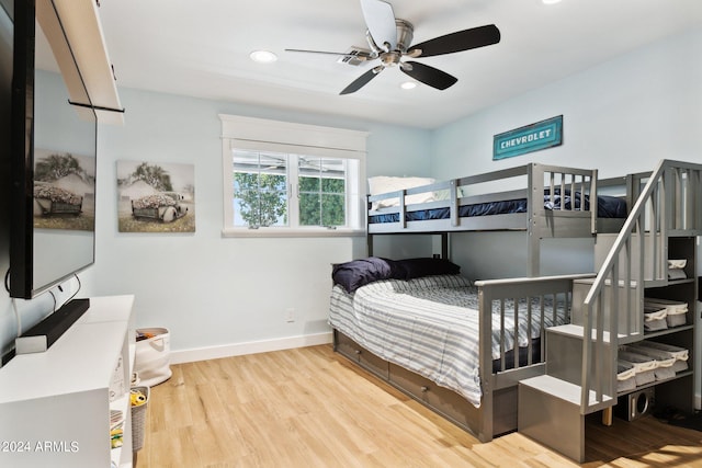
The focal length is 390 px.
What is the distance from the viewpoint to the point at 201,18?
7.14ft

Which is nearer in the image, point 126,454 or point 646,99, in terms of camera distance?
point 126,454

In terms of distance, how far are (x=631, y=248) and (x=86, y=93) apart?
9.18 ft

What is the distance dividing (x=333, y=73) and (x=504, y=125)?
67.7 inches

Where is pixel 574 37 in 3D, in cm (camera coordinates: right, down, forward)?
(140, -123, 244)

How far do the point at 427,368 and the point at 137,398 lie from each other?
155 centimetres

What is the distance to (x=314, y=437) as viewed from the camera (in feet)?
6.86

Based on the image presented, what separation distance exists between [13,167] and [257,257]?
8.94 ft

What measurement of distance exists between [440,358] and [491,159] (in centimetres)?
229

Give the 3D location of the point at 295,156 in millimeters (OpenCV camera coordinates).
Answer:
(-551, -775, 3859)

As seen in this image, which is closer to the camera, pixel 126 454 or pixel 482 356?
pixel 126 454

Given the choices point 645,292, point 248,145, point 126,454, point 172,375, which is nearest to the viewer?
point 126,454

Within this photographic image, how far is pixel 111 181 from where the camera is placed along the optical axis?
3117 mm

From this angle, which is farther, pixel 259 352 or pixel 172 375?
pixel 259 352

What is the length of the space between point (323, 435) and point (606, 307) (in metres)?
1.68

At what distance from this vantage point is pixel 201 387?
2799mm

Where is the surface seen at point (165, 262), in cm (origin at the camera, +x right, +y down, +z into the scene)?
(-158, 24, 329)

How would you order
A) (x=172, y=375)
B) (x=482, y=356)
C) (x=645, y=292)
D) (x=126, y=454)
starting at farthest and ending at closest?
1. (x=172, y=375)
2. (x=645, y=292)
3. (x=482, y=356)
4. (x=126, y=454)

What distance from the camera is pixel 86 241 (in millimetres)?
1861

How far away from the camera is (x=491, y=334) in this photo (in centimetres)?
205

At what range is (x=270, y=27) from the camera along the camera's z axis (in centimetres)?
229

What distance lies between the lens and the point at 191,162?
134 inches

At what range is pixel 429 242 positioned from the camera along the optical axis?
14.7ft
